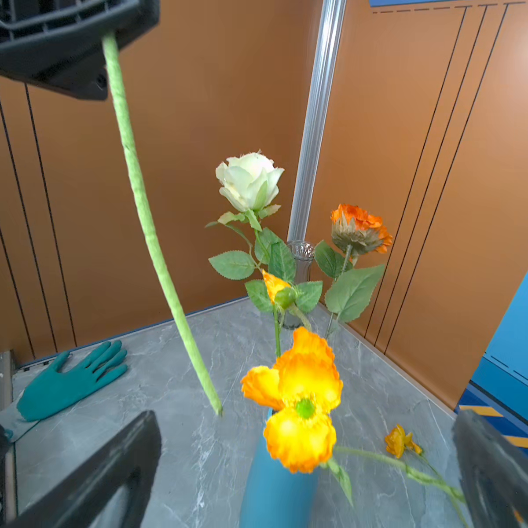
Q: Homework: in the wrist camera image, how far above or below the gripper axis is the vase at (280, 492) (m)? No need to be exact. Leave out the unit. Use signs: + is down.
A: +0.30
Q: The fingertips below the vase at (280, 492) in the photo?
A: no
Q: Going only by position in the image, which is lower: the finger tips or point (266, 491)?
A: point (266, 491)
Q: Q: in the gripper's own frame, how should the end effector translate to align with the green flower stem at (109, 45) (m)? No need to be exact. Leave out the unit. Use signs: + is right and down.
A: (-0.09, -0.11)
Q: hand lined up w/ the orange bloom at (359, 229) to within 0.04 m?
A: no
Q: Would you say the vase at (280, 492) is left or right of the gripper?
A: left
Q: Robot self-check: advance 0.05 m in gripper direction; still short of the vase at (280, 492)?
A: yes
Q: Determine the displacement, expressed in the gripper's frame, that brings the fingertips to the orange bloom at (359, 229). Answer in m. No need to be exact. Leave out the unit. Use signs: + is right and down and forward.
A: (+0.07, +0.06, +0.30)
